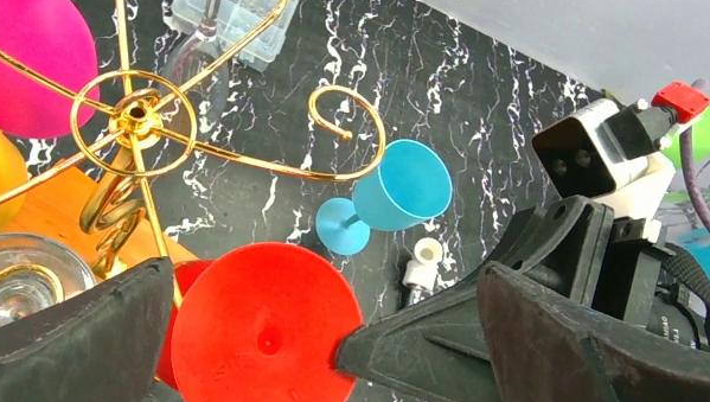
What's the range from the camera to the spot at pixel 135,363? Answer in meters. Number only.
0.119
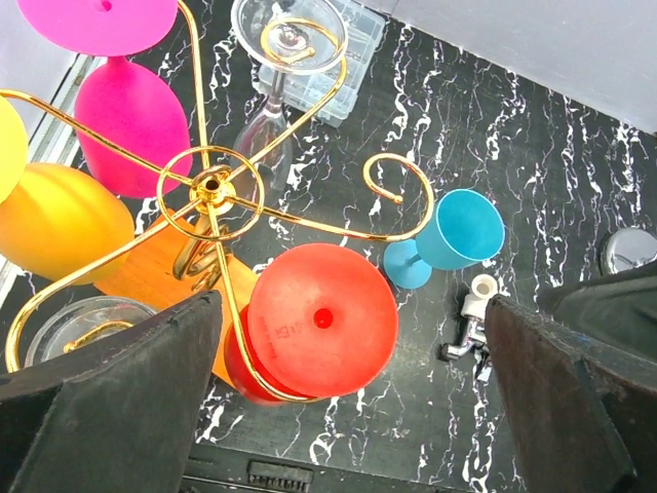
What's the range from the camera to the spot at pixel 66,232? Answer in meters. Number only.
0.292
